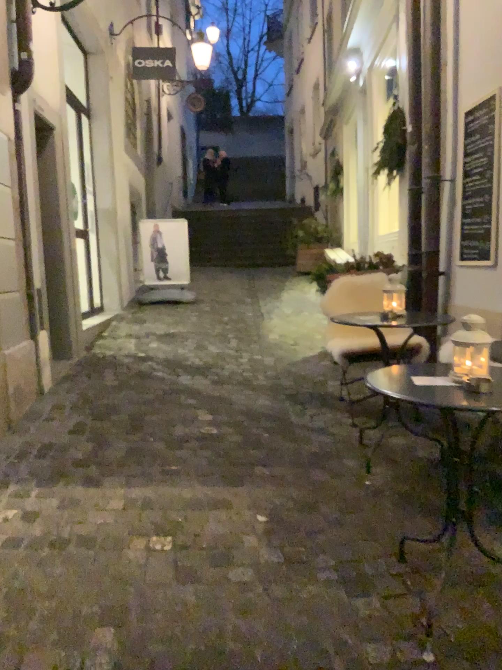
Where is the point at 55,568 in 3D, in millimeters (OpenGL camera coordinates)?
(-704, -867, -2020)

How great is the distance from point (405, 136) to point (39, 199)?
2885 millimetres

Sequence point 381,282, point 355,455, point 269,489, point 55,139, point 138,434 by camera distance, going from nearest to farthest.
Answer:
point 269,489, point 355,455, point 138,434, point 381,282, point 55,139

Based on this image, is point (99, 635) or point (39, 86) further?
point (39, 86)

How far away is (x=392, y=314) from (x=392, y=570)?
1.44 m

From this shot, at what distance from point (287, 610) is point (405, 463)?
1.20m

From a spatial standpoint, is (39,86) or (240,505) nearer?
(240,505)

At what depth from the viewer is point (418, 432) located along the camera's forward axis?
123 inches

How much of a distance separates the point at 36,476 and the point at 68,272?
7.96 feet

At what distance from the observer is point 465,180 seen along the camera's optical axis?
3482mm

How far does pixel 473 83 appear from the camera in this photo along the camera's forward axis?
3367mm

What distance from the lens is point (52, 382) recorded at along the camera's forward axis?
13.5 feet

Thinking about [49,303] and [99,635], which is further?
[49,303]

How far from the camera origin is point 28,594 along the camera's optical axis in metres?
1.88

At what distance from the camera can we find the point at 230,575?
6.56 ft

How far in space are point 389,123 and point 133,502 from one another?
3.77 meters

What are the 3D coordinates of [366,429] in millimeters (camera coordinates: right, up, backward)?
(674, -589, -3246)

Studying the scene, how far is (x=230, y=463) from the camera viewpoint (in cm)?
288

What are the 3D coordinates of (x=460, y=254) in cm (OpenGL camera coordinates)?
(136, 48, -362)

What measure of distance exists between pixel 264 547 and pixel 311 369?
2.44 m

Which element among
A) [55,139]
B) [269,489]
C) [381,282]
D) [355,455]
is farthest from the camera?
[55,139]

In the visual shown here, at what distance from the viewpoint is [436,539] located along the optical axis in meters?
2.16

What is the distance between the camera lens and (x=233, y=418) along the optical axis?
349 cm
